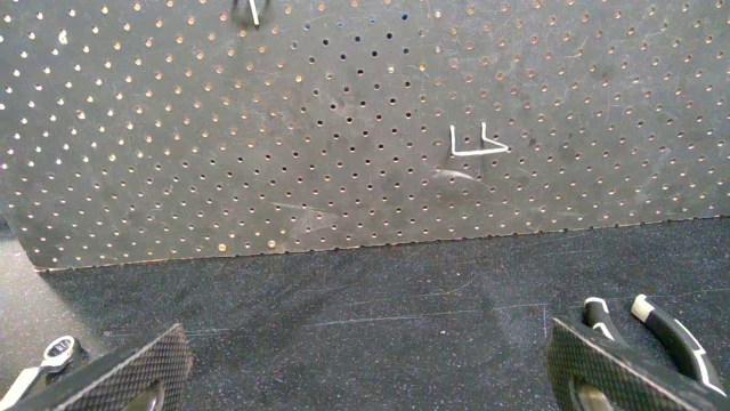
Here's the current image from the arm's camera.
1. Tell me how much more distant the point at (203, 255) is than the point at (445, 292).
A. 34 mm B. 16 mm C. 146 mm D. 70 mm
D. 70 mm
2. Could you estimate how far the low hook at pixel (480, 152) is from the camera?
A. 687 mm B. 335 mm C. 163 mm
B. 335 mm
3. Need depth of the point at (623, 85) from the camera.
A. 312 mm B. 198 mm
A. 312 mm
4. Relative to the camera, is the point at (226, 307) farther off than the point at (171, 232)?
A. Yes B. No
B. No
